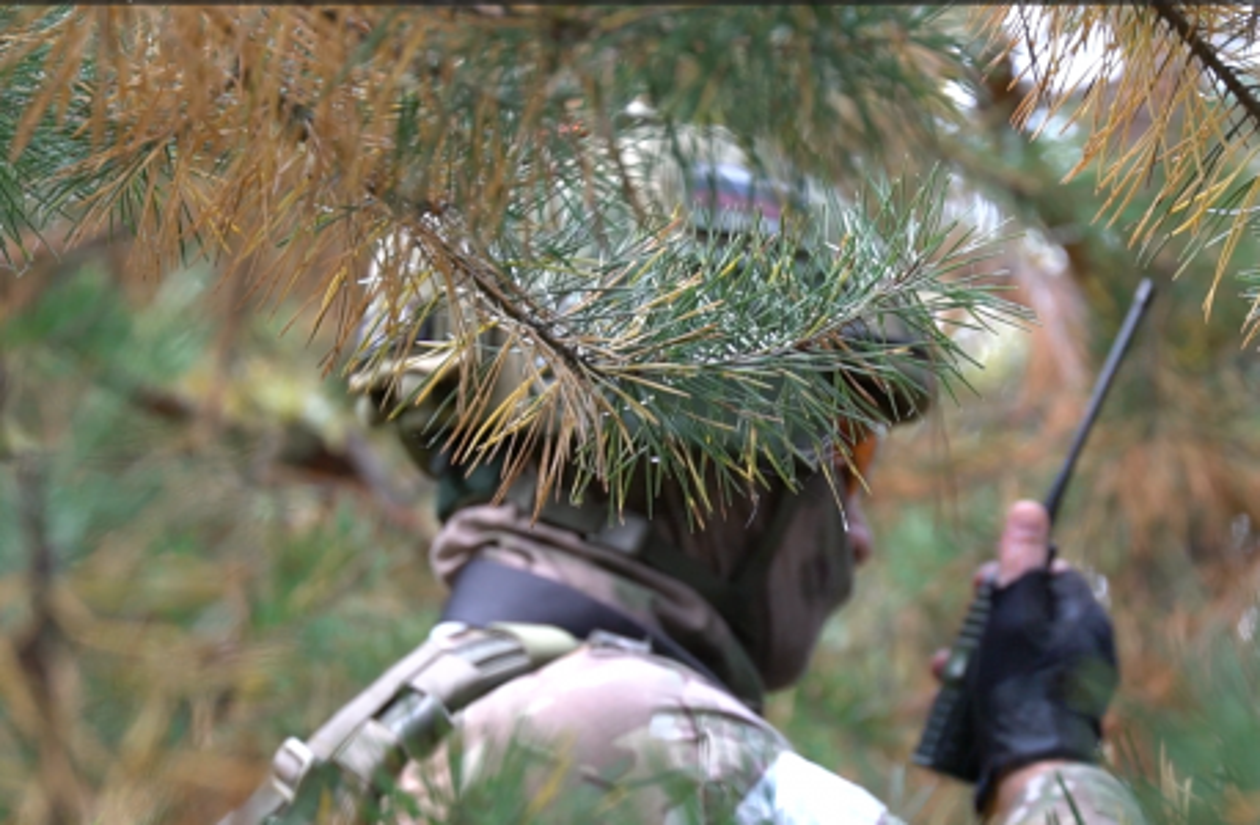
The black tactical glove lies at roughly 1183 mm from the camera.
Relative to the camera, the spot at pixel 1225,20 sits at a depth of 848 mm.
The distance between the camera and the spot at pixel 727,523 comes out to 1161 mm.
The spot at pixel 730,650 is at a depth of 1166 mm.
In this image, the depth of the spot at pixel 634,570 is roughly 1135 mm.
